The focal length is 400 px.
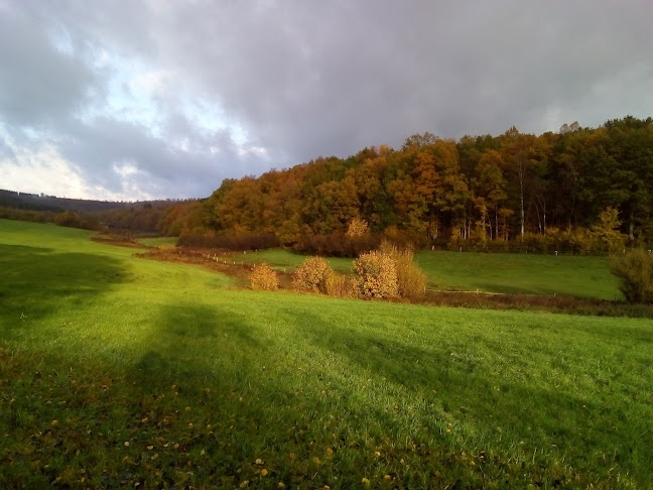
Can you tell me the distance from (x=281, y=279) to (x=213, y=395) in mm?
31695

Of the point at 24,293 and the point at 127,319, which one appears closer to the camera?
the point at 127,319

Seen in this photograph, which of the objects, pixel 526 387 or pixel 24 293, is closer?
pixel 526 387

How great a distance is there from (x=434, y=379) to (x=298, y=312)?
836cm

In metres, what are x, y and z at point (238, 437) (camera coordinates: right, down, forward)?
(-1.29, 2.81, 5.90)

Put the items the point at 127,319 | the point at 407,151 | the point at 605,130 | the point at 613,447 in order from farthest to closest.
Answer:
the point at 407,151, the point at 605,130, the point at 127,319, the point at 613,447

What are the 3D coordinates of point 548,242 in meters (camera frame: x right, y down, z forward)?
(31.17, -0.35, 56.62)

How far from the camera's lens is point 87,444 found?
5480 millimetres

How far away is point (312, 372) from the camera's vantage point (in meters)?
8.92

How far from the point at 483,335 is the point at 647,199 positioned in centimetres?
5657

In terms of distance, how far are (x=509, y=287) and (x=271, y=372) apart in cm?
3596

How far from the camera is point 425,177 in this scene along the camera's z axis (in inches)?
2815

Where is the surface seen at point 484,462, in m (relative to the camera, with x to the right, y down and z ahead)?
(2.18, 3.00, 5.58)

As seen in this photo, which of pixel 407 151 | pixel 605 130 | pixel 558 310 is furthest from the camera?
pixel 407 151

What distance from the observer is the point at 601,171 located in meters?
58.2

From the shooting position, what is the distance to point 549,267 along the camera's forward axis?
49.5 metres

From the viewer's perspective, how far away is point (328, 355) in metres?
10.4

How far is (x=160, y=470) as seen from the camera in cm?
497

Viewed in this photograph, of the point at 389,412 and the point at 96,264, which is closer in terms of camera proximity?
the point at 389,412

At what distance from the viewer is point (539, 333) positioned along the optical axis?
14.0m

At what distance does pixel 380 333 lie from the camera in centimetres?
1313

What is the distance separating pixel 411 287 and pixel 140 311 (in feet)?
69.8

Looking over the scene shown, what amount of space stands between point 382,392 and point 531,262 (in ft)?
168
